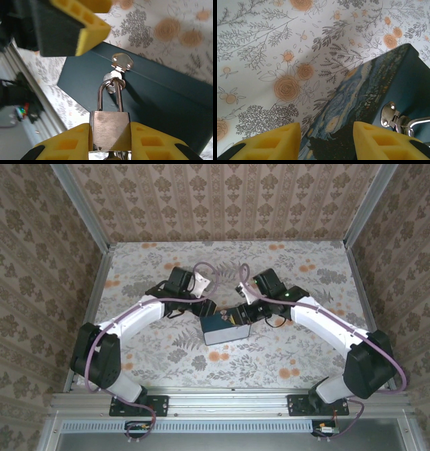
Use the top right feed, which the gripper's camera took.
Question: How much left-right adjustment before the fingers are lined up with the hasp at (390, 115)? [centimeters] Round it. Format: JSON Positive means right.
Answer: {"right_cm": 5}

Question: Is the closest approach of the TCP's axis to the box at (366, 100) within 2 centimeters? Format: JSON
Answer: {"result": false}

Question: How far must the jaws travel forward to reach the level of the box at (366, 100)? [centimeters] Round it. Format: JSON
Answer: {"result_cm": 3}

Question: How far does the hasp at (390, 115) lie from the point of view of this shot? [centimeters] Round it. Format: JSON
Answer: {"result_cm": 10}

